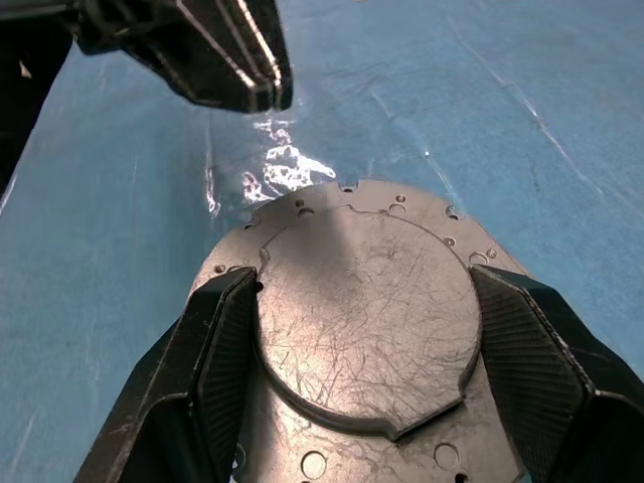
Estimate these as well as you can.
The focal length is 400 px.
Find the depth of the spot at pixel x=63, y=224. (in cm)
~20.1cm.
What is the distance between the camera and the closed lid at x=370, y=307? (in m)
~0.092m.
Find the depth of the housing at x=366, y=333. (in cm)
~8.9cm.
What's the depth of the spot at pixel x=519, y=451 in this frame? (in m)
~0.076m.
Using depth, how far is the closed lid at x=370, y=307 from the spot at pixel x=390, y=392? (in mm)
~20mm.
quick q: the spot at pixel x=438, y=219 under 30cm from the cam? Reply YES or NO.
YES.
